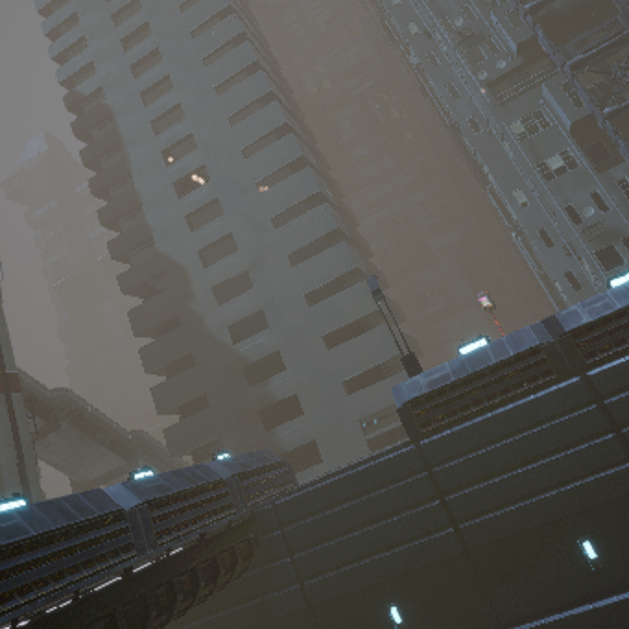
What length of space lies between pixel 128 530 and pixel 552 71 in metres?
35.4

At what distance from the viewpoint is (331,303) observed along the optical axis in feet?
126

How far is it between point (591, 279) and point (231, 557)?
24.6 m

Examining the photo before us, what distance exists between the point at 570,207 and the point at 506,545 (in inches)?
832

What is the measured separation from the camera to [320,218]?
129 feet

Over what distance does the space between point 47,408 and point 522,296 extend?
157 ft

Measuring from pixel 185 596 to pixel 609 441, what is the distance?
549 inches

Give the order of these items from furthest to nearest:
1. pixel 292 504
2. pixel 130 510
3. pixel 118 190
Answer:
pixel 118 190 → pixel 292 504 → pixel 130 510

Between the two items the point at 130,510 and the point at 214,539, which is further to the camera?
the point at 214,539

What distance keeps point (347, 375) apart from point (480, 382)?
16.2 metres

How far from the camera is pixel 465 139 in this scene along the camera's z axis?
1684 inches

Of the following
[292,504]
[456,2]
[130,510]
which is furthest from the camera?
[456,2]

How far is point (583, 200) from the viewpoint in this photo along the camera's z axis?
1361 inches

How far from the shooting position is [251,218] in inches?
1611

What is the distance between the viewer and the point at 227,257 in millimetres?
41173

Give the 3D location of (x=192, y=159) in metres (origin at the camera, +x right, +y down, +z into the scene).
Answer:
(-9.29, -11.86, 43.01)

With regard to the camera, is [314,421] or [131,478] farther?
[314,421]

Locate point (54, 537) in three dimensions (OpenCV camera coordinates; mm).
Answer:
(-6027, 5041, 13919)

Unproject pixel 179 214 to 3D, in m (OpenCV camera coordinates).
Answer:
(-10.13, -7.56, 42.82)

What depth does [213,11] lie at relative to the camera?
144 feet

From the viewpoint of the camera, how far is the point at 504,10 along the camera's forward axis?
116ft

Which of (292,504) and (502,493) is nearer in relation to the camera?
(502,493)

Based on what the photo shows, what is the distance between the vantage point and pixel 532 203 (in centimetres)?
3828
